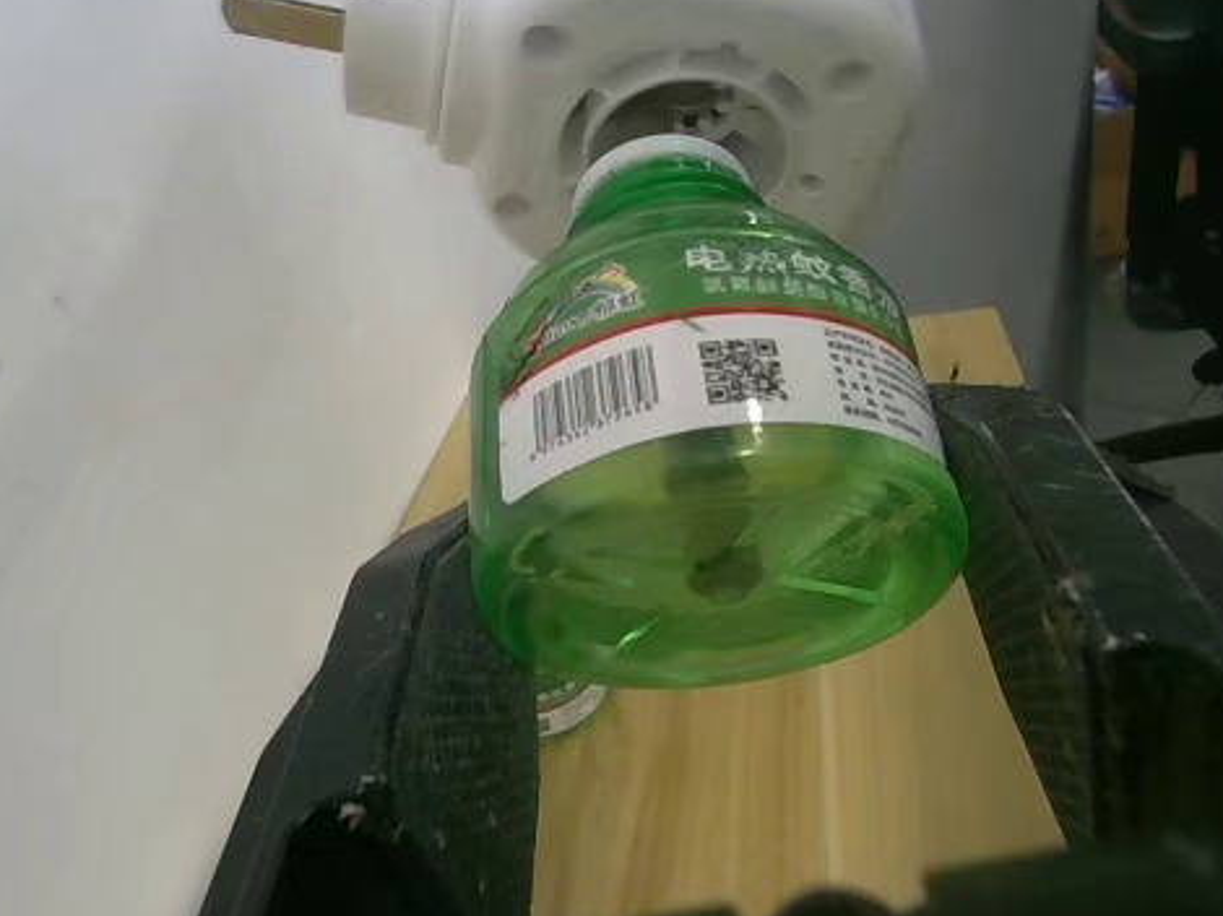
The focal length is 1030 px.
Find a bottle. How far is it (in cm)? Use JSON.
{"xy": [716, 498], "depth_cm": 7.4}
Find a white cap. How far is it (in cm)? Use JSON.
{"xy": [657, 147], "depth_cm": 10.7}
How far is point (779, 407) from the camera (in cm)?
7.6
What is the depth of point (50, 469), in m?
0.304
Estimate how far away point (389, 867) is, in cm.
6.3
